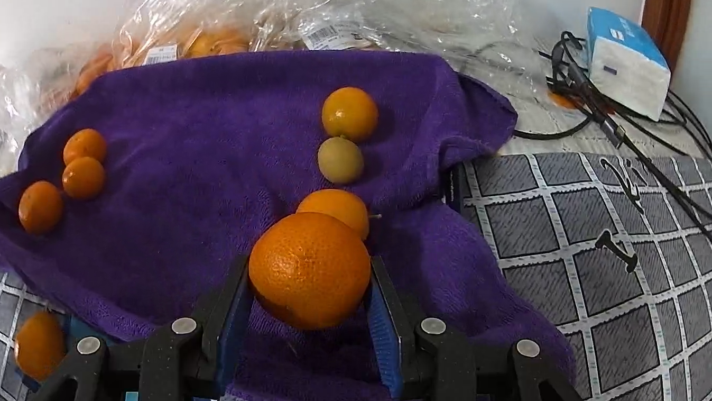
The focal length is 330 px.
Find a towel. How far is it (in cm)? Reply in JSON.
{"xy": [207, 118], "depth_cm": 24.2}
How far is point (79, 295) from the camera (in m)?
0.113
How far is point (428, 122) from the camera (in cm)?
16.5
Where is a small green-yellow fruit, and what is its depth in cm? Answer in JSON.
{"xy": [340, 160], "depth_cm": 16.4}
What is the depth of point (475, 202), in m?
0.158
